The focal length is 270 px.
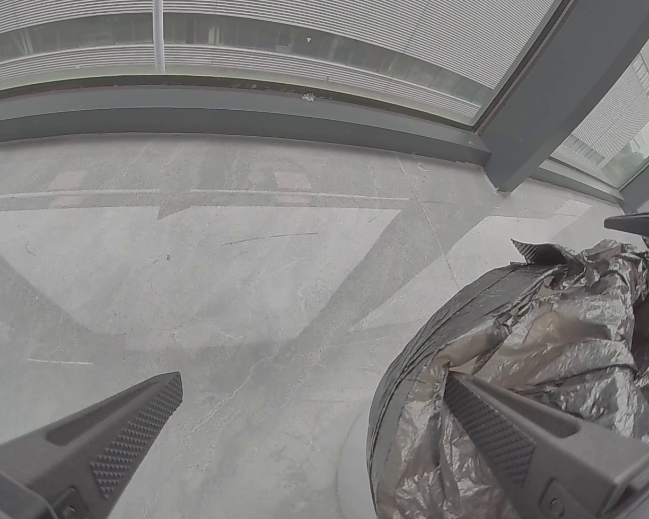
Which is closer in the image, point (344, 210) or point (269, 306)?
point (269, 306)

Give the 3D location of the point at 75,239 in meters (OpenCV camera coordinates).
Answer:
(-0.278, -0.018, 0.237)

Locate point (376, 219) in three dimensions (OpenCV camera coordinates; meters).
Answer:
(0.074, -0.057, 0.389)

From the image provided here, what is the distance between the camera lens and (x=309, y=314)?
0.290m

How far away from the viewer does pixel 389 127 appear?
1.473ft

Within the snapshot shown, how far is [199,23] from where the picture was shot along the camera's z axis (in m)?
0.290

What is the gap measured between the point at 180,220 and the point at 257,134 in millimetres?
192

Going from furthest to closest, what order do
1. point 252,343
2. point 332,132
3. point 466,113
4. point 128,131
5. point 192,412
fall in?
point 466,113 > point 332,132 > point 128,131 > point 252,343 > point 192,412

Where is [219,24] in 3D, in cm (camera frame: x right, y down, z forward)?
(-15.0, -34.2, 30.0)

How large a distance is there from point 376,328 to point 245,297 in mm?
148

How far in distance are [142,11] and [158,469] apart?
21.34 inches

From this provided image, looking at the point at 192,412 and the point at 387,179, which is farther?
the point at 387,179

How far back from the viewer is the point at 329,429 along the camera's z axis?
0.785ft

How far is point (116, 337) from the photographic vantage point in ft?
0.699

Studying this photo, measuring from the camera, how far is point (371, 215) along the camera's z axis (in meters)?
0.390

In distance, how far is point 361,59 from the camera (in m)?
0.401

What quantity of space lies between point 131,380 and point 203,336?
0.081m

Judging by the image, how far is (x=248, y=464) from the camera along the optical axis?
7.98 inches

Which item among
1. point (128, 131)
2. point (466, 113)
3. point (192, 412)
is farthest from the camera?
point (466, 113)

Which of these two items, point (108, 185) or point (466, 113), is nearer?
point (108, 185)

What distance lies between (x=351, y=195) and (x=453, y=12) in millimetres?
377

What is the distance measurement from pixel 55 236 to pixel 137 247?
0.355 ft

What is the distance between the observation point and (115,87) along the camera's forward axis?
12.01 inches
